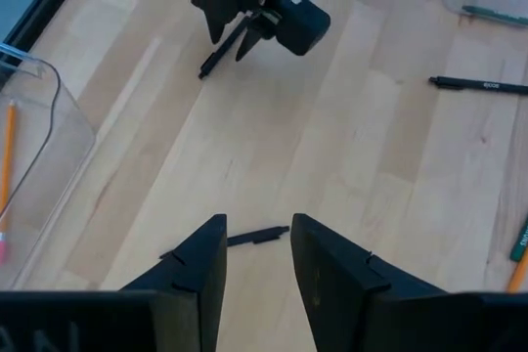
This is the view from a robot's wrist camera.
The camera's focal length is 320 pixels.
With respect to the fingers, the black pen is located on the right.
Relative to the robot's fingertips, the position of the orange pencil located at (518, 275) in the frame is lower.
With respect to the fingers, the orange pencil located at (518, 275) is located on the right.
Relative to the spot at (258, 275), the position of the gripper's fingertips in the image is higher.
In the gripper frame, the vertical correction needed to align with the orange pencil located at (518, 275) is 16 cm down.
